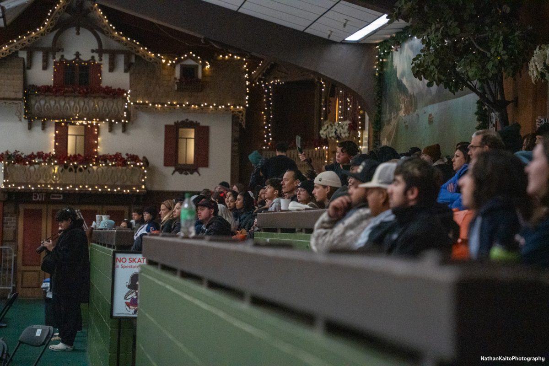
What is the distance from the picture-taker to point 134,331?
8.52 metres

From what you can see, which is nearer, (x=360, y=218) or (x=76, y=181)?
(x=360, y=218)

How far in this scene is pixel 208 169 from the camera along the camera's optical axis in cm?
2619

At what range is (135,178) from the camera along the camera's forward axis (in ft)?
82.8

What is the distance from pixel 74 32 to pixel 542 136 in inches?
838

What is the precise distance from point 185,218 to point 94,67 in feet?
72.7

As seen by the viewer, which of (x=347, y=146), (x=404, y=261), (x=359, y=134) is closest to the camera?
(x=404, y=261)

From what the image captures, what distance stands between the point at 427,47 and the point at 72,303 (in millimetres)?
6946

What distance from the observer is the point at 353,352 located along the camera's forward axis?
171 centimetres

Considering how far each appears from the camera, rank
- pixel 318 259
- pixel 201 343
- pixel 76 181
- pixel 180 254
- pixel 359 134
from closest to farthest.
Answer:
pixel 318 259 < pixel 201 343 < pixel 180 254 < pixel 359 134 < pixel 76 181

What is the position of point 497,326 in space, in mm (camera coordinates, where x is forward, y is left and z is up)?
(1533, -442, -285)

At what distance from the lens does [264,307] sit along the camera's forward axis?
8.15ft

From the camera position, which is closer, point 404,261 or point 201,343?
point 404,261

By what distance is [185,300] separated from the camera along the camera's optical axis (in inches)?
140

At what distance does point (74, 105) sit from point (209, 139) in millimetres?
4587

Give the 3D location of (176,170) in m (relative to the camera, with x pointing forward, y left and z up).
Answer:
(26.05, 3.28, 0.41)

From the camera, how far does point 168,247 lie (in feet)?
13.8

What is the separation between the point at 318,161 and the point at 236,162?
4.66m

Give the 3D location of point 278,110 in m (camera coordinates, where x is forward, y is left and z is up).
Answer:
(26.39, -0.15, 2.49)

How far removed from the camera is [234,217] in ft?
39.3

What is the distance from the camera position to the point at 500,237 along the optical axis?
100 inches

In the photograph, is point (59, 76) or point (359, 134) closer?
point (359, 134)

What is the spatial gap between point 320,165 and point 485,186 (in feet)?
64.3
